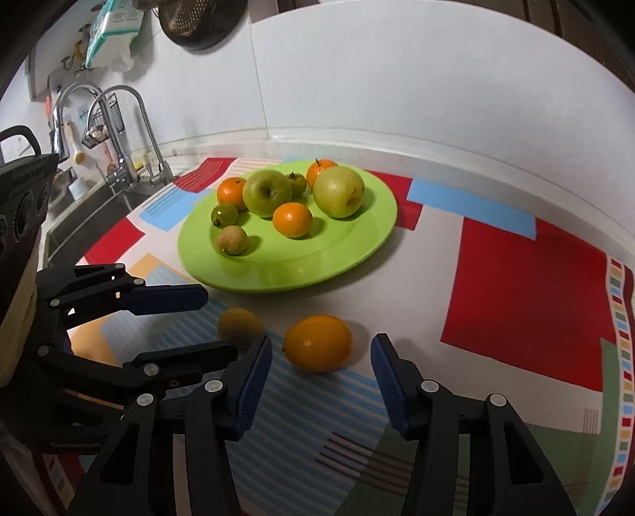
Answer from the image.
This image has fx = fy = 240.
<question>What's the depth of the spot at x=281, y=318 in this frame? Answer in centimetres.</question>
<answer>It's roughly 16.4 centimetres from the lens.</answer>
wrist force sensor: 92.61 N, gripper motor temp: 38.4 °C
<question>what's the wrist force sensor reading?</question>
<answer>The wrist force sensor reads 92.61 N.</answer>
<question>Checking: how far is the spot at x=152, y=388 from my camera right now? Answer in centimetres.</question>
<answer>Its depth is about 7.4 centimetres.</answer>
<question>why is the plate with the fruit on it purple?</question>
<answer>it's not purple, it's lime green</answer>
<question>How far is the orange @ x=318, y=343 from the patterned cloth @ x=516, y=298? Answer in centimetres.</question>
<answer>approx 16.2 centimetres</answer>
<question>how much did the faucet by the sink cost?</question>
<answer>can't tell from the photo</answer>
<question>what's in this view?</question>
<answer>A robot gripper reaching over a colourful patterned table with fruit on and beside a plate, and a sink in the back corner.</answer>
